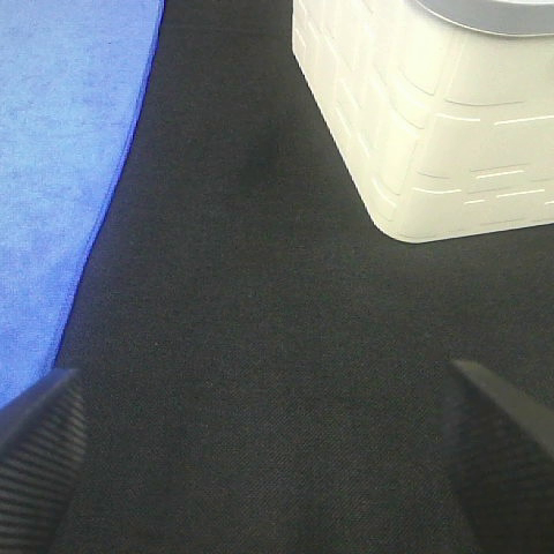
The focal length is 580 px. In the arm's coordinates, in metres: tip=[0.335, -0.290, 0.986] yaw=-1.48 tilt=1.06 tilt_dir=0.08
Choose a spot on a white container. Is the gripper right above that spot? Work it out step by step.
White container: pixel (470, 126)
Going straight down, the gripper lands: below the picture
Error right in the picture ≈ 0.139 m
Error up in the picture ≈ 0.240 m
Picture right, in the arm's axes = (cos(yaw), sin(yaw)) = (cos(-1.48), sin(-1.48)) = (0.091, -0.996)
Picture up, in the arm's axes = (-sin(yaw), cos(yaw)) = (0.996, 0.091)
Move = error right * picture right + error up * picture up = 0.139 * (0.091, -0.996) + 0.240 * (0.996, 0.091) = (0.252, -0.117) m
Target = tip + move = (0.335, -0.290) + (0.252, -0.117) = (0.587, -0.407) m
Distance to move = sqrt(0.252^2 + (-0.117)^2) = 0.278 m
Lined up (within 0.02 m)? 0.278 >= 0.02, so no
